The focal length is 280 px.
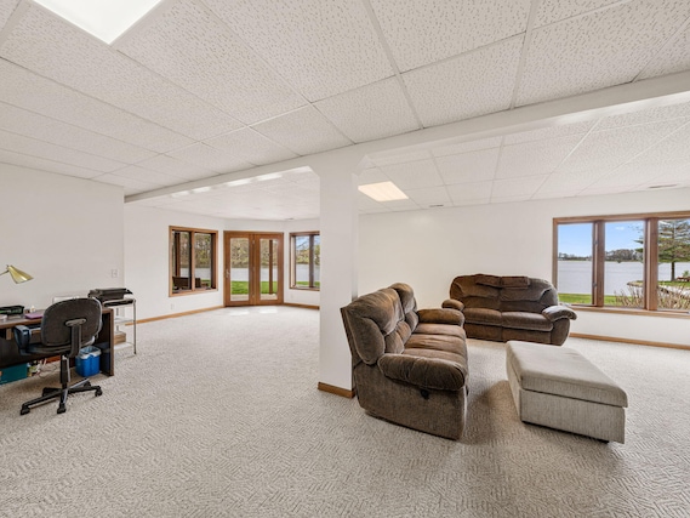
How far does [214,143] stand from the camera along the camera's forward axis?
259 centimetres

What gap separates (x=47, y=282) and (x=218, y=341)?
2315 millimetres

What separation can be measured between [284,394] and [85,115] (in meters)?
2.93

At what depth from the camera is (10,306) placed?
2856 millimetres

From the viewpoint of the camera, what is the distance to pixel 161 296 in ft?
19.3

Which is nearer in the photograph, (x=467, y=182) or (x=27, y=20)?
(x=27, y=20)

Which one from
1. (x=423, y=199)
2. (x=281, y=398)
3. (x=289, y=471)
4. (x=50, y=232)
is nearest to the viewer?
(x=289, y=471)

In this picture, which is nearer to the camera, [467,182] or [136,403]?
[136,403]

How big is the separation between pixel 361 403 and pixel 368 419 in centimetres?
13

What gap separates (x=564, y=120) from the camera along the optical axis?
2.09 meters

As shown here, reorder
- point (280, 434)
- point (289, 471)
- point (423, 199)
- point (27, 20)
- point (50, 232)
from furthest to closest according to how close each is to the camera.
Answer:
point (423, 199), point (50, 232), point (280, 434), point (289, 471), point (27, 20)

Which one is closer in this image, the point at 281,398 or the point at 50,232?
the point at 281,398

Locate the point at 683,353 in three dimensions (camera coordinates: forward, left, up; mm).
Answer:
(4359, -4845, -1364)

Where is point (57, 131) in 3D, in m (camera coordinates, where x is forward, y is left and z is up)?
(2.25, 2.51, 1.11)

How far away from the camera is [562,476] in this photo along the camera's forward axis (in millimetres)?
1850

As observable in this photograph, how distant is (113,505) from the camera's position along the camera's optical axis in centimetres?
145

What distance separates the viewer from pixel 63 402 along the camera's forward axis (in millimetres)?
2333

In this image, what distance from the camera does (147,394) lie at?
2.65 m

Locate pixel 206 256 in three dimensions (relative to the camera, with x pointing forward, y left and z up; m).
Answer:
(7.23, 3.75, 0.07)

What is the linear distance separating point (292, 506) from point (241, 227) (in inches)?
275

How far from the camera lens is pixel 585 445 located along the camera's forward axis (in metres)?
2.17

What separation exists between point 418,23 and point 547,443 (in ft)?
9.37

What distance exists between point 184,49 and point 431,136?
184cm
